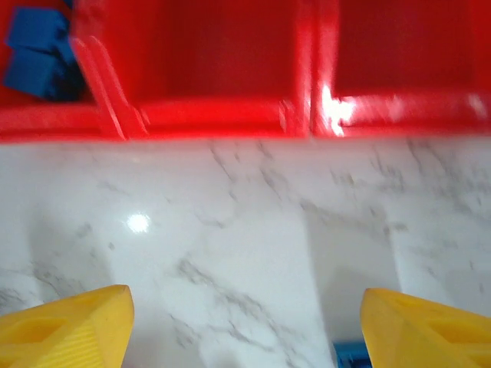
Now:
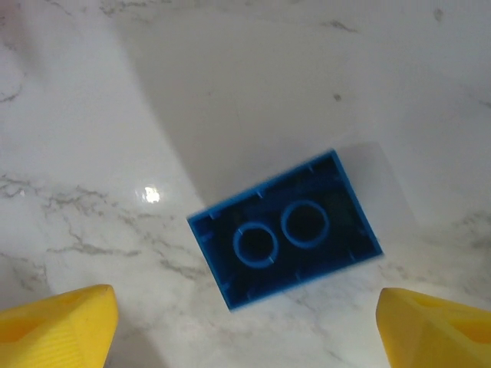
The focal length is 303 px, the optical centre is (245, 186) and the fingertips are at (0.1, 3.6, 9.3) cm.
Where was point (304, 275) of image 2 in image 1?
out of view
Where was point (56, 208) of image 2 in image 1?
[225, 301]
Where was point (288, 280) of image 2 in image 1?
out of view
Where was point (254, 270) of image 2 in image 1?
out of view
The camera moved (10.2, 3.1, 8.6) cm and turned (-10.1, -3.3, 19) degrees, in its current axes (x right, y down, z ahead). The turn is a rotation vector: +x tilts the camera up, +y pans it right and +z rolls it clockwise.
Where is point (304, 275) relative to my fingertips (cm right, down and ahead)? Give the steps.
Same point in image 1: out of view, so can't triangulate
Depth ~ 8.7 cm
Right of the camera = (x - centre x) * depth / focal length = (304 - 245) * 8.7 / 303 = 1.7 cm
Down from the camera = (y - centre y) * depth / focal length = (275 - 186) * 8.7 / 303 = 2.6 cm
Offset = (right, down, depth) - fingertips = (1.7, 2.6, 8.7) - (0.1, 3.6, 9.3) = (1.6, -1.0, -0.6) cm
Between the fingers? maybe
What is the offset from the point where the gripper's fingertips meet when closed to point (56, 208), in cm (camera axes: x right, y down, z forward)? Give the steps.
Same point in image 1: (225, 301)
Lens distortion: small
With the camera's turn undone = (225, 301) rotated by (10.1, 3.3, -19) degrees = (271, 242)
Parallax in x = 271 - 56 = 215 px
Pixels from centre = 271 - 245 = 26 px
Depth = (focal length * move right - pixels from centre * move ahead) / parallax = (303 * 10.2 - 26 * 8.6) / 215 = (3090.6 - 223.6) / 215 = 2867 / 215 = 13.3 cm
Right of the camera = (x - centre x) * depth / focal length = (56 - 245) * 13.3 / 303 = -8.3 cm
Down from the camera = (y - centre y) * depth / focal length = (208 - 186) * 13.3 / 303 = 1.0 cm
Offset = (right, down, depth) - fingertips = (-8.3, 1.0, 13.3) - (0.1, 3.6, 9.3) = (-8.4, -2.6, 4.0) cm
Between the fingers? no
